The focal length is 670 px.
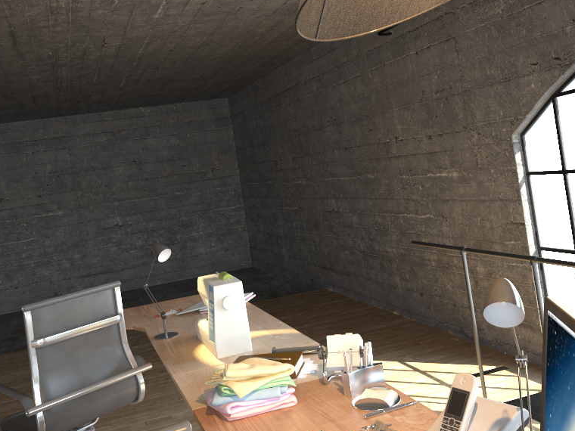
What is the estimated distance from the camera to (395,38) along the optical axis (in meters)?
5.02

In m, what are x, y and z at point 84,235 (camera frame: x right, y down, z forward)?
(-2.88, 0.28, 9.42)

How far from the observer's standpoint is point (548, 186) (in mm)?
26599

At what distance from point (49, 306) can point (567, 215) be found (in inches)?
1026

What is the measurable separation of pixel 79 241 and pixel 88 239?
0.13 meters

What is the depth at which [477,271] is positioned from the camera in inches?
180

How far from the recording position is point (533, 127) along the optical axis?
27.2 metres

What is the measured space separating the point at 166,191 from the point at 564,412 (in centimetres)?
901

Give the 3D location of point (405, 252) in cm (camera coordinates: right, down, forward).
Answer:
(95, 29, 548)

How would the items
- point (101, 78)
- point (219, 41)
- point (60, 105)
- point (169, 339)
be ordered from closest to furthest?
point (169, 339) < point (219, 41) < point (101, 78) < point (60, 105)

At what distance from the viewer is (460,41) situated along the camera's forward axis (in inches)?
168

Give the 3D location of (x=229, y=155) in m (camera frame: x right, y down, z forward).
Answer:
(-0.88, -0.91, 10.05)

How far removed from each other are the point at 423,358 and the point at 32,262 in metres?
6.43

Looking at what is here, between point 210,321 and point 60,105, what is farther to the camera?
point 60,105

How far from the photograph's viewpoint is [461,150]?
4469mm

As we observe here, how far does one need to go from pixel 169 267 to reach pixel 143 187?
1226mm

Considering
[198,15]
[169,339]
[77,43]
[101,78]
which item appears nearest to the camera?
[169,339]

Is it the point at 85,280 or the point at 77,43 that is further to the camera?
the point at 85,280

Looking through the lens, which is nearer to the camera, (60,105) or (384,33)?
(384,33)

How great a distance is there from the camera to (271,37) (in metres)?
5.73

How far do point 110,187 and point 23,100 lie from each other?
246 cm

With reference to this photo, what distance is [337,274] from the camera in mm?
6976

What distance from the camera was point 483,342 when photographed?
466 cm
